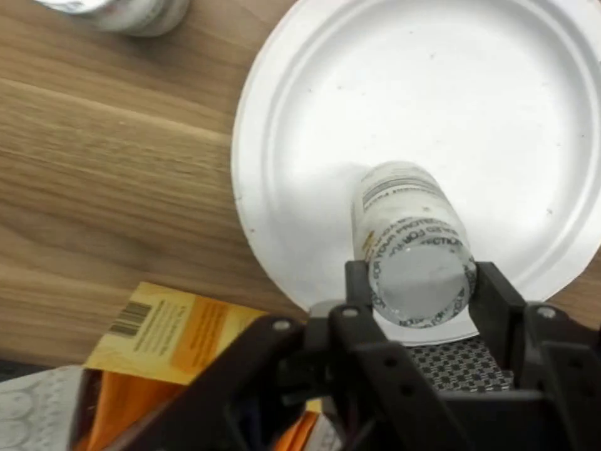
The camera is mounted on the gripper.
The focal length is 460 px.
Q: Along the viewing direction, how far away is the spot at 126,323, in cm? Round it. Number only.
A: 24
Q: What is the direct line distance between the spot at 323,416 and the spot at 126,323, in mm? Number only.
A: 109
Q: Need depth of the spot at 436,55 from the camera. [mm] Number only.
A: 239
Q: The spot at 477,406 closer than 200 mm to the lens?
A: yes
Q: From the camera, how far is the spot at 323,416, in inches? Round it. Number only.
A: 9
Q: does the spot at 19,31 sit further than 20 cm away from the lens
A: yes
